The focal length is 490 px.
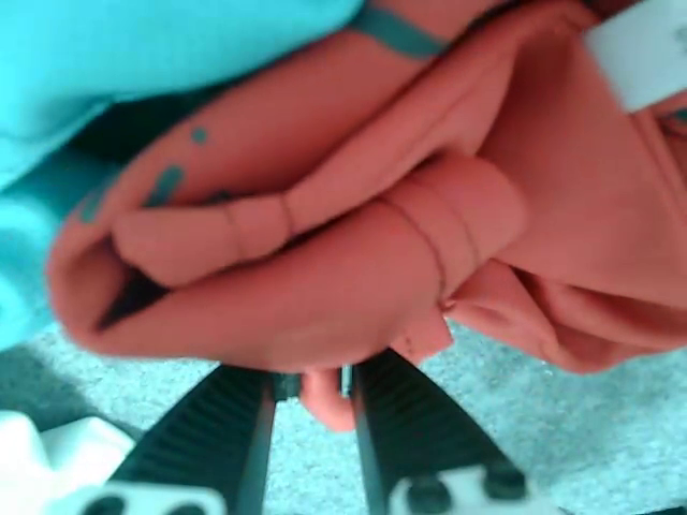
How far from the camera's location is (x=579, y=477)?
27.3 cm

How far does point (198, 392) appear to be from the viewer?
10.4 cm

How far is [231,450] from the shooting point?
89 mm

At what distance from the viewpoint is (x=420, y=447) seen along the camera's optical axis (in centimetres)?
8.9

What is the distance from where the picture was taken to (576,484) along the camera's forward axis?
0.899 ft

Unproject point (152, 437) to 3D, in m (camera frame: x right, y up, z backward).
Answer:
(-0.033, -0.033, -0.090)

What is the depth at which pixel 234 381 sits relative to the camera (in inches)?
4.26

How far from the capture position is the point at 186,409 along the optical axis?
9.8cm

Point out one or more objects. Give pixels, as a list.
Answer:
- red shirt [354, 247]

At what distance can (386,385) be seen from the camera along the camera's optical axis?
0.107 metres
